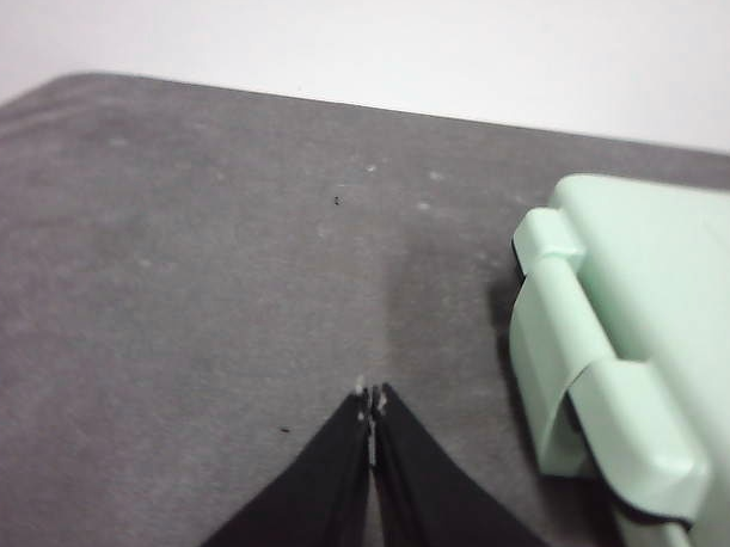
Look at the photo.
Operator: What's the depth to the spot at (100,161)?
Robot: ~46.2 cm
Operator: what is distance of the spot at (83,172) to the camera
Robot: ~44.2 cm
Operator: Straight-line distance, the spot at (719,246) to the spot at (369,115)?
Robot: ~46.6 cm
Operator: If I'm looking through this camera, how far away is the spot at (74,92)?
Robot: ~59.7 cm
